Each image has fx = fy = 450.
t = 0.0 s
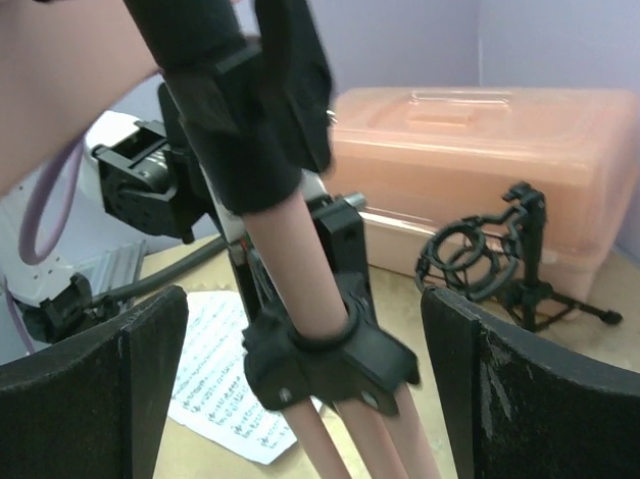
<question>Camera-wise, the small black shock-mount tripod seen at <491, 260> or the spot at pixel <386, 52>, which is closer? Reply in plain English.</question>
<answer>The small black shock-mount tripod seen at <491, 260>, it seems.</answer>
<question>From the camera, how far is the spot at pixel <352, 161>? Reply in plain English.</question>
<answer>I'd say 57.3cm.</answer>
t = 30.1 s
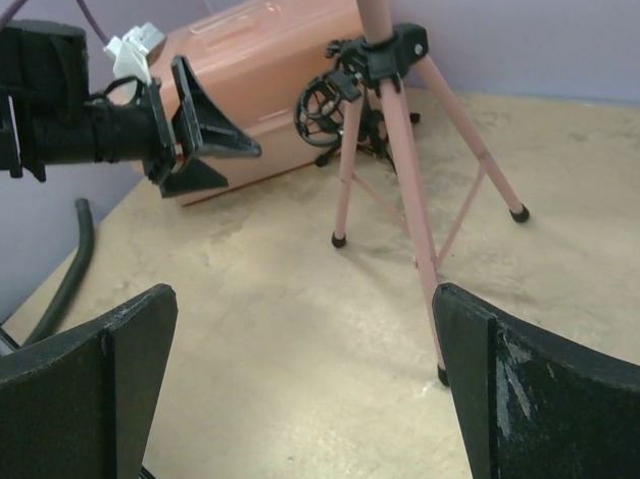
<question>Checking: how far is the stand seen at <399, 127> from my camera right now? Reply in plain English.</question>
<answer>The depth is 31.9cm.</answer>
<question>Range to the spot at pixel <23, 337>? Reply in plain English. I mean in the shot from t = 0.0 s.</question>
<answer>The depth is 66.0cm.</answer>
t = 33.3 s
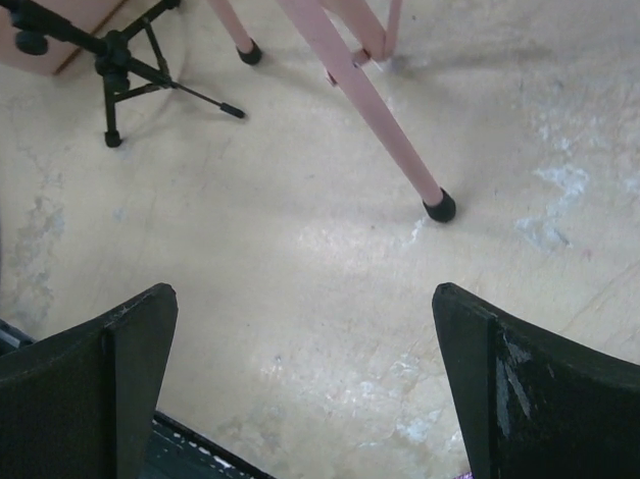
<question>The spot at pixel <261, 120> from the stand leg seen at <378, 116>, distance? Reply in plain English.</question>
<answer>The distance is about 20.2cm.</answer>
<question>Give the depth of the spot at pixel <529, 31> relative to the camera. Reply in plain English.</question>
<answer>Around 31.2cm.</answer>
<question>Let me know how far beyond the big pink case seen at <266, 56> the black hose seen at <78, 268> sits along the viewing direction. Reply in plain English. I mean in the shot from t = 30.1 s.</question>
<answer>Around 14.6cm deeper.</answer>
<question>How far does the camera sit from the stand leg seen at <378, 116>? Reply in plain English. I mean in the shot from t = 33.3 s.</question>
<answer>Estimated at 23.2cm.</answer>
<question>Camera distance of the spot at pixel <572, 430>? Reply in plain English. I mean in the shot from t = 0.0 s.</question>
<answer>Roughly 6.6cm from the viewpoint.</answer>
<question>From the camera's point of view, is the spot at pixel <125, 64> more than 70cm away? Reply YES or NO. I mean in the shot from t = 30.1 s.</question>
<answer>NO</answer>
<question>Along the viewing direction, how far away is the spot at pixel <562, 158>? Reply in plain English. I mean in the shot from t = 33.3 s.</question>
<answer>29.5cm or so.</answer>
